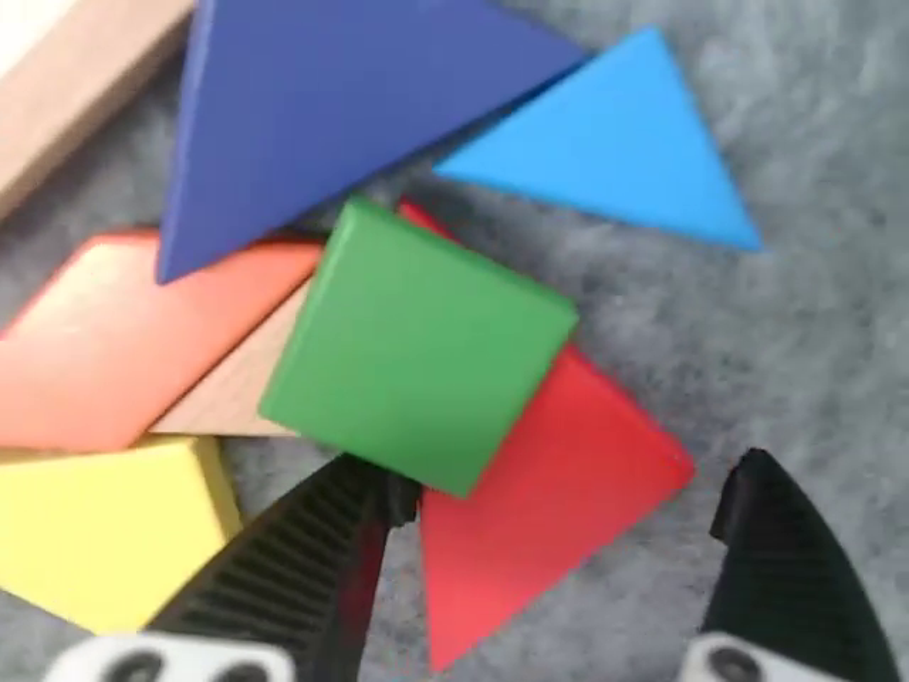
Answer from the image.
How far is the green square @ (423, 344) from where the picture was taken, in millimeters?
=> about 90 millimeters
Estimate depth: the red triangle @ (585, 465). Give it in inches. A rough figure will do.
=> about 4 inches
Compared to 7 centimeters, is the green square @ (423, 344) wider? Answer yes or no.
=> no
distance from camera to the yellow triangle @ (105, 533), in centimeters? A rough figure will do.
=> about 12 centimeters
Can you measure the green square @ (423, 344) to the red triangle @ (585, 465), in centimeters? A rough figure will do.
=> about 4 centimeters
